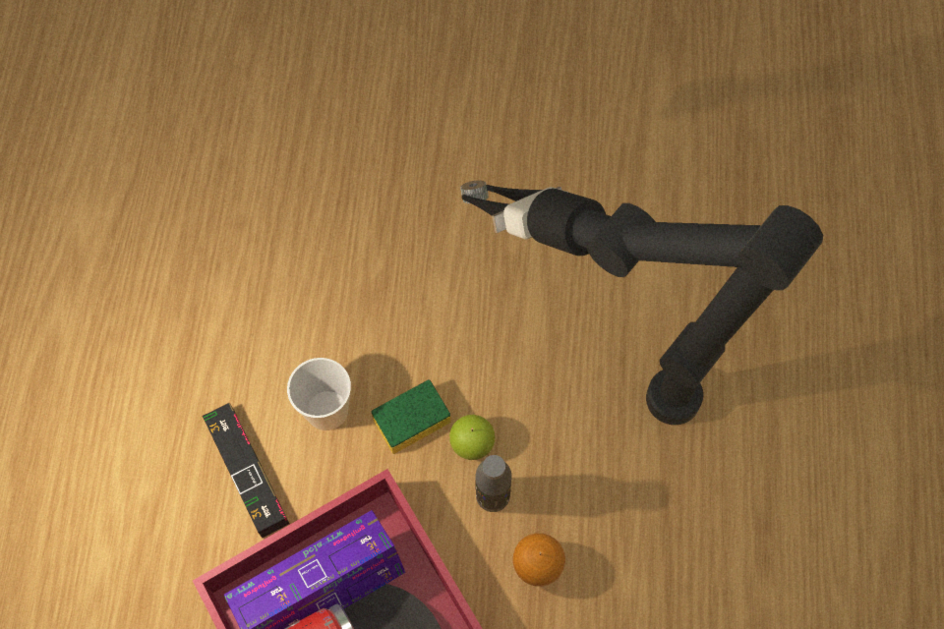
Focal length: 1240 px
Query: distance from camera to the bottle seen at x=493, y=484 (metres)?
Result: 1.66 m
Query: Under 0.7 m from the camera, the sponge seen at x=411, y=416? (Y/N)
Result: N
Query: I need to know if point x=383, y=33 is closer than 3 m to the camera. (Y/N)
Result: Y
Query: Estimate the distance from the camera to the box seen at x=319, y=577. Report lengths in metres.
Result: 1.64 m
Query: Could you check if point x=541, y=553 is closer to the camera than 1 m? (Y/N)
Result: N
Query: Compute the norm of the vector from the bottle seen at x=493, y=484 to the box seen at x=319, y=577. Report lengths in metres.
Result: 0.26 m
Query: Could you work out the distance between point x=383, y=33 and the sponge seen at x=411, y=416 (metres)?
Result: 0.69 m
